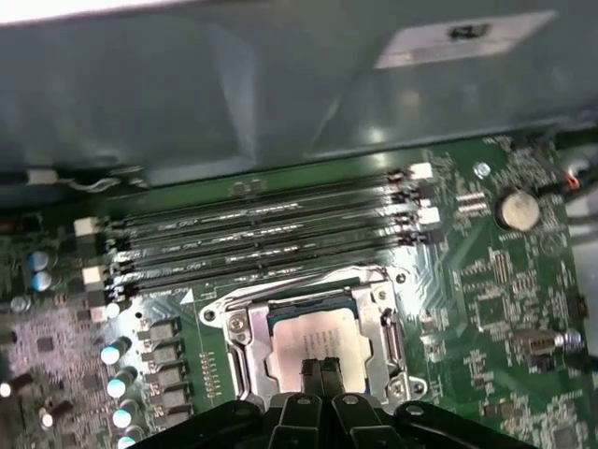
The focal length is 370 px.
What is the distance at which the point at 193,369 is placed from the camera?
175 mm

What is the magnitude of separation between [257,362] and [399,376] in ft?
0.23

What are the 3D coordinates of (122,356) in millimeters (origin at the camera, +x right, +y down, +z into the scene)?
(-82, 59, 172)

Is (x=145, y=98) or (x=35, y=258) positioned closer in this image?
(x=145, y=98)

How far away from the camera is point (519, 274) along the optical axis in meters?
0.19

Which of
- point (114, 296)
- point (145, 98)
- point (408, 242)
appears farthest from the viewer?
point (408, 242)

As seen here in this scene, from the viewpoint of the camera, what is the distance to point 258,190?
0.581ft

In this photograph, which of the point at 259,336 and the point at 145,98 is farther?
the point at 259,336

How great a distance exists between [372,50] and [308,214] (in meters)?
0.11

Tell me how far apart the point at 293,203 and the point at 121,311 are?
9.4 cm

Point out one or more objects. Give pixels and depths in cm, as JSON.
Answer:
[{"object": "cpu", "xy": [313, 340], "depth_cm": 17.3}]

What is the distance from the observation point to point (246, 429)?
0.302ft

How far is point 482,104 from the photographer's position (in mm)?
126

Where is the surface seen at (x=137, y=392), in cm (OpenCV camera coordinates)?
(-7.5, 7.7, 17.3)

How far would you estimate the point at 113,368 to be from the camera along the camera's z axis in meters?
0.17

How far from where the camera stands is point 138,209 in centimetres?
17.2

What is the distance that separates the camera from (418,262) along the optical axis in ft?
0.61

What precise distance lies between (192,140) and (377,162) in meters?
0.10
